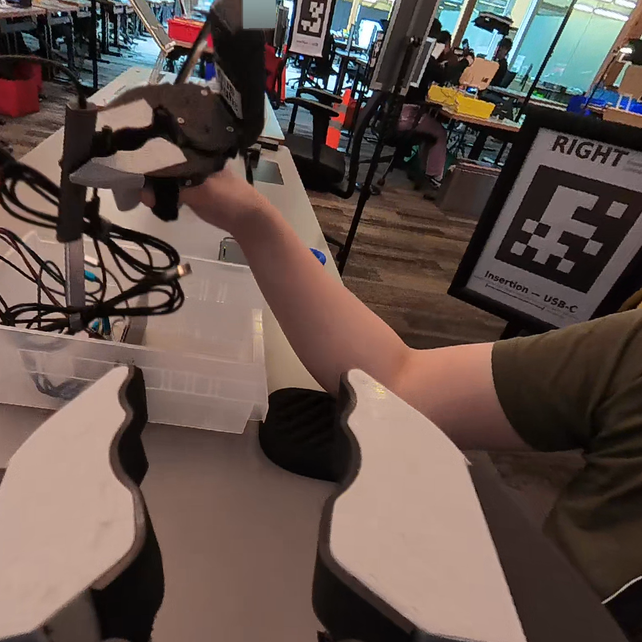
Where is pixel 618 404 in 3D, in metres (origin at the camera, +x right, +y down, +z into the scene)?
(0.228, 0.072, 0.403)

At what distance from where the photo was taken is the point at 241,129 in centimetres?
42.5

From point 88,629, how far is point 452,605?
52 millimetres

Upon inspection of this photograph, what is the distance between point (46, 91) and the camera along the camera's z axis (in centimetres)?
491.2

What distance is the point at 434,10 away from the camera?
1.859 metres

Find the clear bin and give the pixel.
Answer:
(206, 365)

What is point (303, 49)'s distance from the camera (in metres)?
2.729

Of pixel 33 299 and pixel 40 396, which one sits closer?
pixel 40 396

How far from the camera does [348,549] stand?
0.070 meters

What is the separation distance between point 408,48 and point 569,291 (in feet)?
4.329

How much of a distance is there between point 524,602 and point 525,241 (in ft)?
2.808

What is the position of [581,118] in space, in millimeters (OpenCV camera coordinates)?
(343, -264, 770)

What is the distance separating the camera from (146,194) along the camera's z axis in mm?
393

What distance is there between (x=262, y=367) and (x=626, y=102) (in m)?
5.604

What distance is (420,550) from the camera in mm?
72

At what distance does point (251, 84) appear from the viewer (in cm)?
38.7
